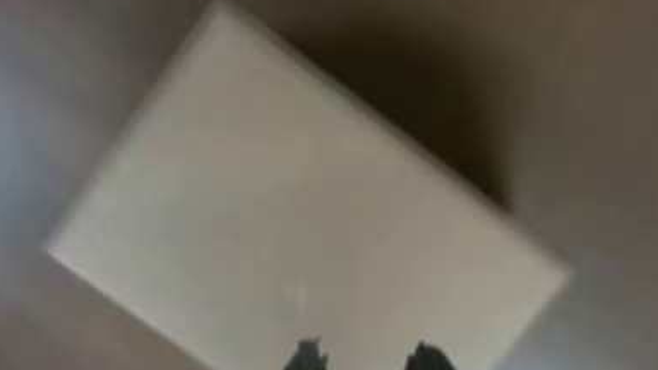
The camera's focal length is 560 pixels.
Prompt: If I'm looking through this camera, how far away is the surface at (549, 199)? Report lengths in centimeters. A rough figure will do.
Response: 35 cm.

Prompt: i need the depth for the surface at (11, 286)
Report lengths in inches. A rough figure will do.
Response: 15 in.

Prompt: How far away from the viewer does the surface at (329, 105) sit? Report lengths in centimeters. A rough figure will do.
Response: 24 cm.

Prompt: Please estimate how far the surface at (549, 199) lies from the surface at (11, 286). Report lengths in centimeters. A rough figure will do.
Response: 35 cm.

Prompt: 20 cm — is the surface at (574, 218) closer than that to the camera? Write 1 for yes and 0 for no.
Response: 0

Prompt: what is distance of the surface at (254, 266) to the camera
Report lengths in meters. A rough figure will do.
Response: 0.25 m.

